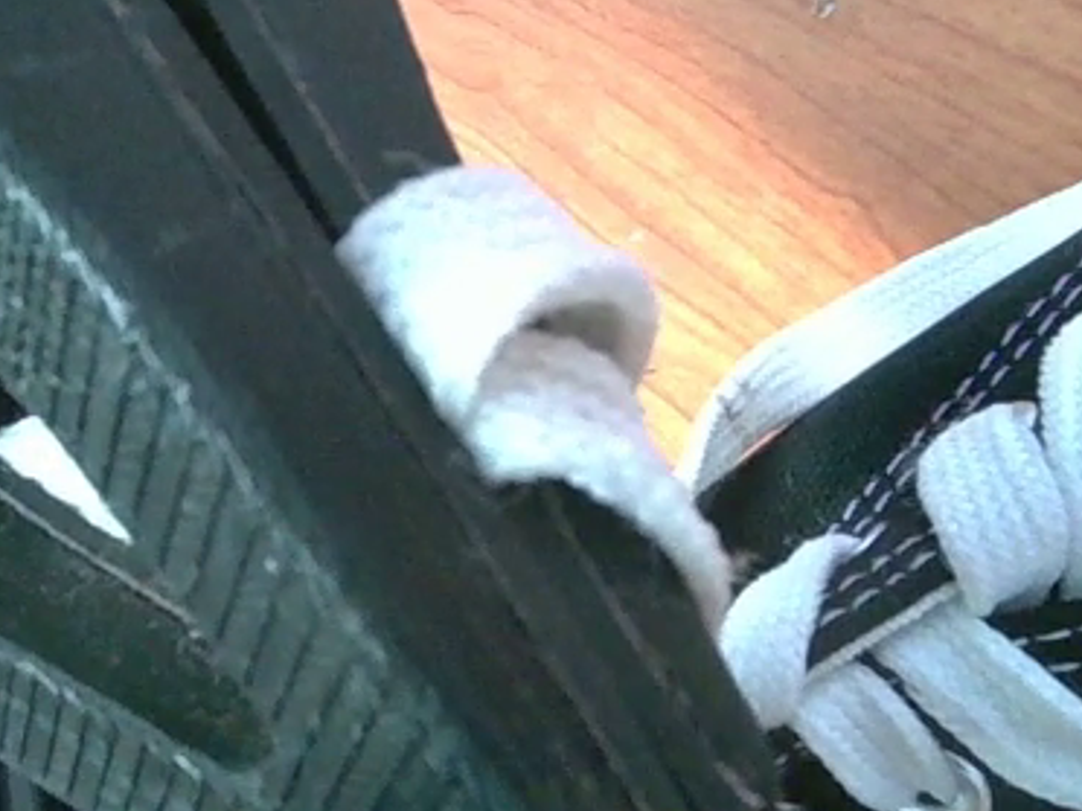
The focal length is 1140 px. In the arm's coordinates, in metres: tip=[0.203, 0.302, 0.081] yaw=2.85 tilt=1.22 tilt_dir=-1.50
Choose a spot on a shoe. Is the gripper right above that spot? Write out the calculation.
Shoe: pixel (1010, 489)
Spot straight below the gripper: (400, 738)
Gap right in the image ≈ 0.045 m
Gap up in the image ≈ 0.016 m
Image right, in the arm's axes = (cos(yaw), sin(yaw)) = (cos(2.85), sin(2.85)) = (-0.958, 0.287)
Image up, in the arm's axes = (-sin(yaw), cos(yaw)) = (-0.287, -0.958)
Move = gap right * image right + gap up * image up = 0.045 * (-0.958, 0.287) + 0.016 * (-0.287, -0.958) = (-0.048, -0.002) m
New position = tip + move = (0.203, 0.302) + (-0.048, -0.002) = (0.155, 0.300) m
Distance to move = sqrt((-0.048)^2 + (-0.002)^2) = 0.048 m
Lined up (within 0.02 m)? 0.048 >= 0.02, so no
